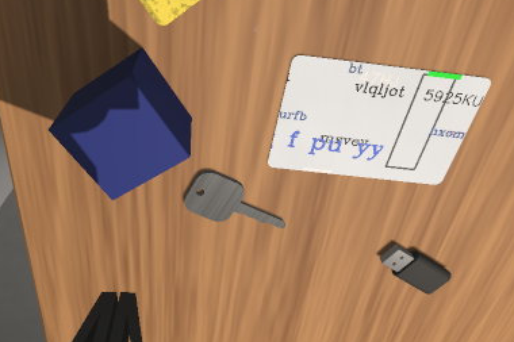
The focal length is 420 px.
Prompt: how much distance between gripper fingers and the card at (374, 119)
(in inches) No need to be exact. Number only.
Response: 5

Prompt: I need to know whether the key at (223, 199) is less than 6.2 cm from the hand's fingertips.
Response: No.

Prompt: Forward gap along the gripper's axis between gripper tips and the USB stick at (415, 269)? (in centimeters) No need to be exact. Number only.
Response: 8

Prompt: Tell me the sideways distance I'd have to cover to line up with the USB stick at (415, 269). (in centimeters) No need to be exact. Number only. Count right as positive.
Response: +14

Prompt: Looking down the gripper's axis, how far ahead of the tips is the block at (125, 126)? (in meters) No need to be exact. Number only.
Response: 0.05

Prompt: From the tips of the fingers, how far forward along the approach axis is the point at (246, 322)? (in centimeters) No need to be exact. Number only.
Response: 9

